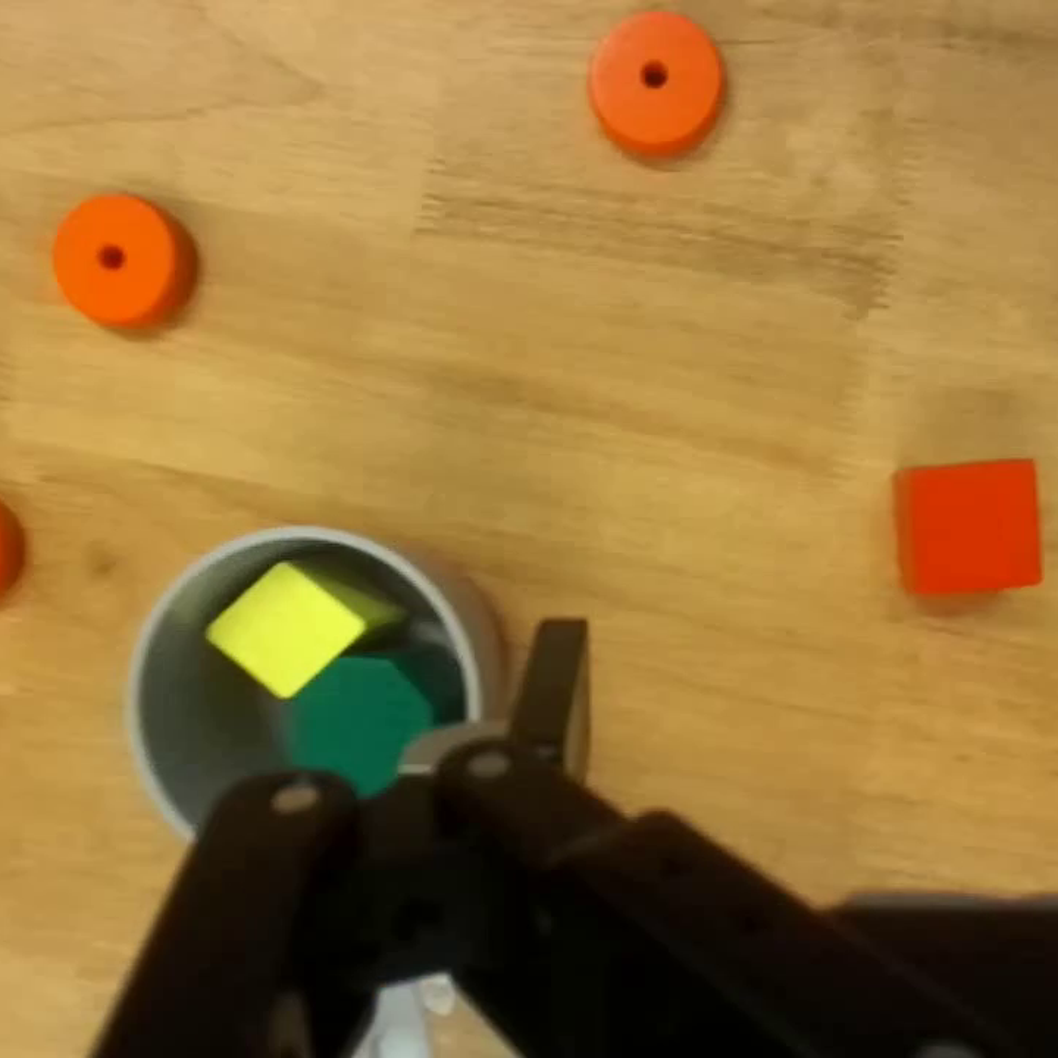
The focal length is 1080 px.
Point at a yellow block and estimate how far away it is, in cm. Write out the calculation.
Location: (285, 631)
Opposite edges: (249, 672), (350, 580)
Apparent span = sqrt((350 - 249)^2 + (672 - 580)^2) = 137 px
Physical span ≈ 3.4 cm
Distance = focal length * physical span / apparent span = 1080 * 3.4 / 137 = 26.8 cm
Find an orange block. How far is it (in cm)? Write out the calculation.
Location: (970, 528)
Opposite edges: (897, 536), (1041, 524)
Apparent span = sqrt((1041 - 897)^2 + (536 - 524)^2) = 144 px
Physical span ≈ 3.6 cm
Distance = focal length * physical span / apparent span = 1080 * 3.6 / 144 = 27.0 cm
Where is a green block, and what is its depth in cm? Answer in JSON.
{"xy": [360, 720], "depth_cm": 27.2}
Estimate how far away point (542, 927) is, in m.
0.098
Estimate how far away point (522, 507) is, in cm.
31.0
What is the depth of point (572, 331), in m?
0.306
